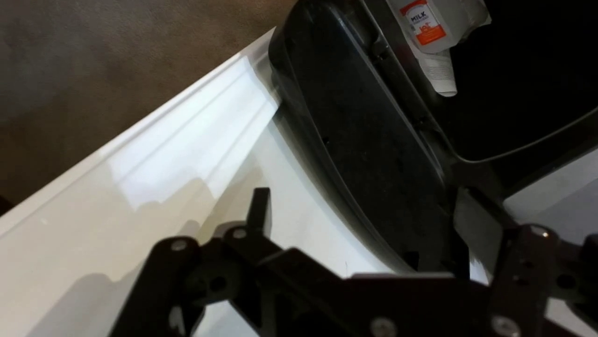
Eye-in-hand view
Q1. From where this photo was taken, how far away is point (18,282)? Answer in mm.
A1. It's about 122 millimetres away.

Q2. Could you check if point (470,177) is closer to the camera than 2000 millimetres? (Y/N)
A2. Y

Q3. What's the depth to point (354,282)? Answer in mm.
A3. It's 84 millimetres away.

